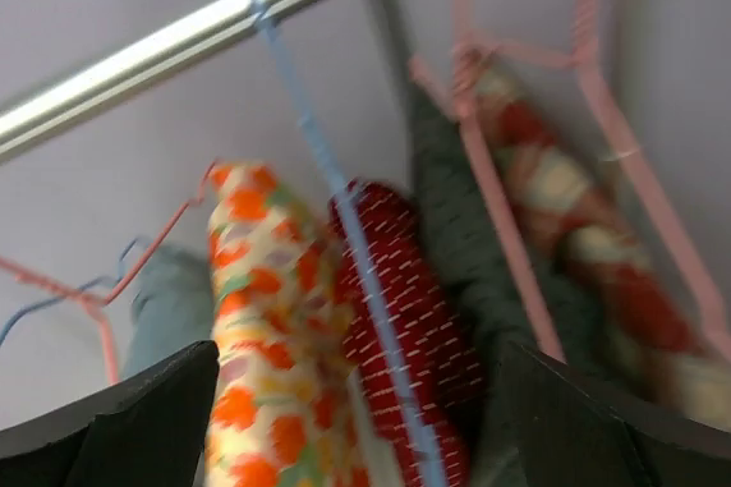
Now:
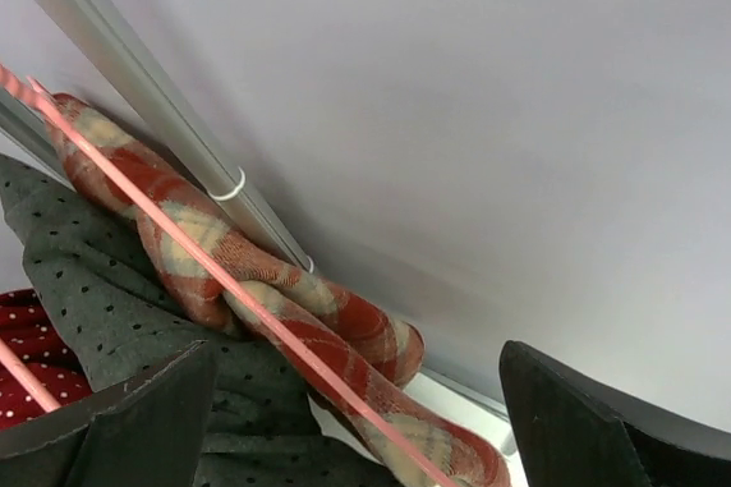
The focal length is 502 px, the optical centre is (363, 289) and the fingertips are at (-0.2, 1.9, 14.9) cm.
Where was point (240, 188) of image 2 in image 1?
[630, 154]
